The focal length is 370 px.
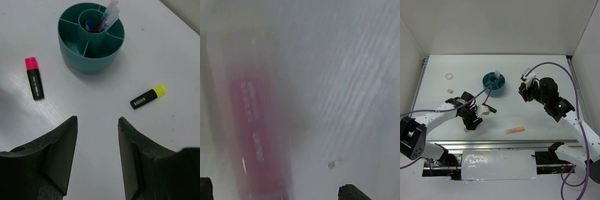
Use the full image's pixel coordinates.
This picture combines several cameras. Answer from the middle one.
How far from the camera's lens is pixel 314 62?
0.164m

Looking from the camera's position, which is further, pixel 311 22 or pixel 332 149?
pixel 332 149

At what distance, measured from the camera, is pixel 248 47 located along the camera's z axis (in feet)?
0.516

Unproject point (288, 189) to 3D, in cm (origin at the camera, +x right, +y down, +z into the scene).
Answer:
(-0.6, 4.5, 18.4)

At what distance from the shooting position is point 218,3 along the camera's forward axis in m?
0.150

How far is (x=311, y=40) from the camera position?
16.1 cm

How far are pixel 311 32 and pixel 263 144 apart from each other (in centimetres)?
5.5

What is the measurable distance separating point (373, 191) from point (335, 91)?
0.199 feet

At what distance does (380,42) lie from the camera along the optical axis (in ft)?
0.544

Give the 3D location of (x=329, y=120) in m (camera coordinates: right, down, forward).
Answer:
(0.014, 0.010, 0.174)

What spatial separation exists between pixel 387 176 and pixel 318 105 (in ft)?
0.184

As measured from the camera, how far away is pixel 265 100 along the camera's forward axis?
0.166 m

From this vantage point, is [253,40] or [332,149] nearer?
[253,40]

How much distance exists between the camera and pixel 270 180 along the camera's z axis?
0.171m

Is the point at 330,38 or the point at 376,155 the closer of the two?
the point at 330,38

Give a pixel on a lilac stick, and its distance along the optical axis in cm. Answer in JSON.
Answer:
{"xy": [249, 135], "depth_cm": 16.9}

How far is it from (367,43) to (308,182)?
73mm

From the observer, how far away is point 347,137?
7.05 inches
